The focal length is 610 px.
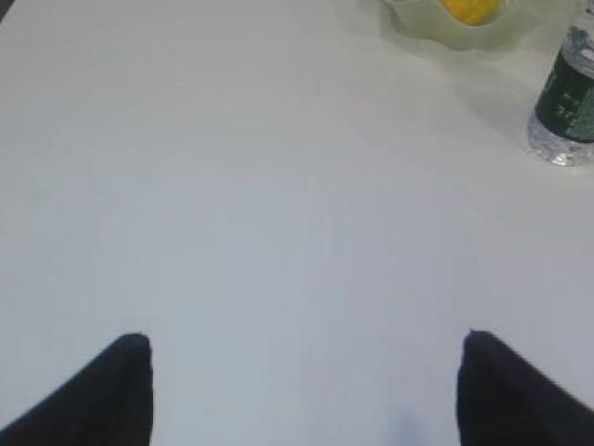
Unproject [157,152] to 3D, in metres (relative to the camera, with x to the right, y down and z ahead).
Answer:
(-0.107, -0.054, 0.464)

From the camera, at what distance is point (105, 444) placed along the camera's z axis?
0.095 m

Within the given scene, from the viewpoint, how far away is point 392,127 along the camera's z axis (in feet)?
1.602

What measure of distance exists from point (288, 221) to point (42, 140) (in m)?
0.203

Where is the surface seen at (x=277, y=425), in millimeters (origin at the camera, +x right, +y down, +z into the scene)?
(-11, 112, 339)

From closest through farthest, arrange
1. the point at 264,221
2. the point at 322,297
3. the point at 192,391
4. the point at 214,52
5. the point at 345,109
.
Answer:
the point at 192,391 → the point at 322,297 → the point at 264,221 → the point at 345,109 → the point at 214,52

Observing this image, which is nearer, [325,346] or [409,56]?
[325,346]

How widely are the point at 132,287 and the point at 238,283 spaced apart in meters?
0.068

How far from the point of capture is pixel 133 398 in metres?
0.107

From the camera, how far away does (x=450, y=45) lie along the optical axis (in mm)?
550

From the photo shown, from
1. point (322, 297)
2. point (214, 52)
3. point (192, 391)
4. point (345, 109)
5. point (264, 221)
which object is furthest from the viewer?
point (214, 52)

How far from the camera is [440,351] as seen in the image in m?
0.370

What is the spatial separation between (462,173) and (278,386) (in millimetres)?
217

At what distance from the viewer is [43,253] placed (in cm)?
40.3

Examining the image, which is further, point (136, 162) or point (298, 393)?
point (136, 162)

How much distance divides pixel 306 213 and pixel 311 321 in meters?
0.087

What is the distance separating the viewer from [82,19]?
0.564 meters

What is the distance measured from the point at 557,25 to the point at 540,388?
1.683 feet

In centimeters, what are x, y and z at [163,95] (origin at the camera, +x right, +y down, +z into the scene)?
(-11.1, -10.6, 50.4)

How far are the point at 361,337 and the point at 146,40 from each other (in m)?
0.343

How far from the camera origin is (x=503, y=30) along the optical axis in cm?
52.7

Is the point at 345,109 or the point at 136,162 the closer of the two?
the point at 136,162

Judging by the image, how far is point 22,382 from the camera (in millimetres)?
350
